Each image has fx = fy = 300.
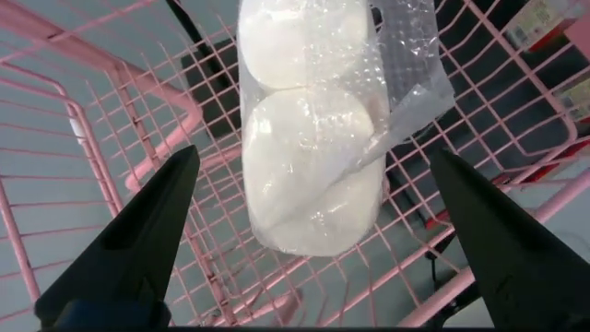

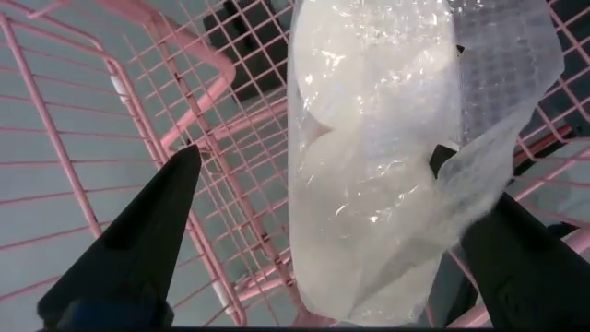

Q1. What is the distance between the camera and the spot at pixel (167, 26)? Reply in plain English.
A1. The spot at pixel (167, 26) has a depth from the camera of 36.3 centimetres.

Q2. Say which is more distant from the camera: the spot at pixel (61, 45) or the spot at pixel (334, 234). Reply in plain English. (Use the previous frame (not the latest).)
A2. Out of the spot at pixel (61, 45) and the spot at pixel (334, 234), the one further from the camera is the spot at pixel (61, 45).

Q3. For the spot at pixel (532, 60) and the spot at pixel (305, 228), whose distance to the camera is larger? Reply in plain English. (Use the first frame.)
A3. As for the spot at pixel (532, 60) and the spot at pixel (305, 228), the farther away is the spot at pixel (532, 60).

